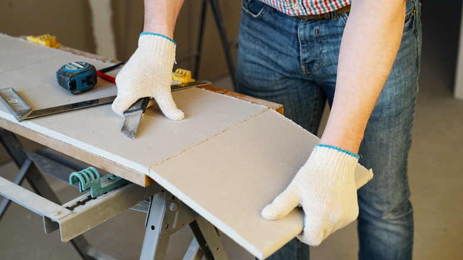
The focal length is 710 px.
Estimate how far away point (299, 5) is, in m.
1.455
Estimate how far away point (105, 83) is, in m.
1.535
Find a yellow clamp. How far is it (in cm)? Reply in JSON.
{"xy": [44, 40], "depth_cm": 176.7}
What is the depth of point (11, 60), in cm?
163.6
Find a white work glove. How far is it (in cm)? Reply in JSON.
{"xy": [320, 193], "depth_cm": 114.0}
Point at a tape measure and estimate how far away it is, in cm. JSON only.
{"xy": [76, 76], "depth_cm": 143.9}
